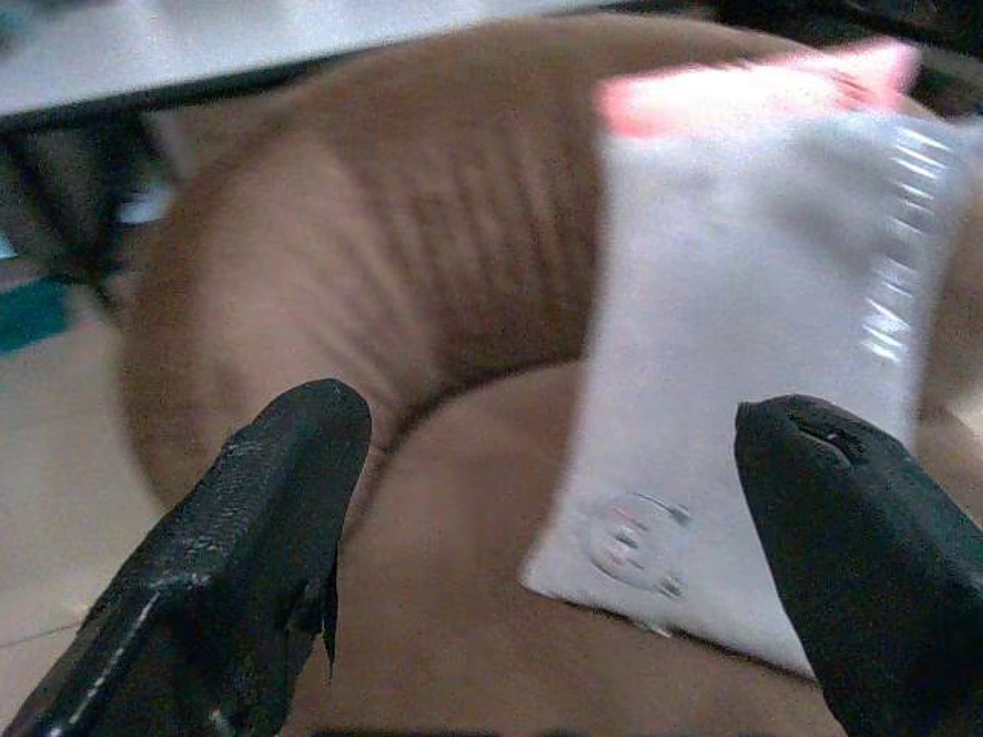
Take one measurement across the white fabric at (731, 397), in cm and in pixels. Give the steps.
Actual span ≈ 37.1 cm
Edges: (677, 630), (796, 122)
Apparent span = √((796 − 677)² + (630 − 122)²) = 522 px
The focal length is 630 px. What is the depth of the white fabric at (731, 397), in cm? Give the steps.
Depth = focal length × actual span / apparent span = 630 × 37.1 / 522 = 44.8 cm
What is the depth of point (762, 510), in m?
0.092
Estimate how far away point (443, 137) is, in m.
0.633
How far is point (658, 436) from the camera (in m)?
0.446
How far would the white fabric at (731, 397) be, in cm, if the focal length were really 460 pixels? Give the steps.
Depth = focal length × actual span / apparent span = 460 × 37.1 / 522 = 32.7 cm
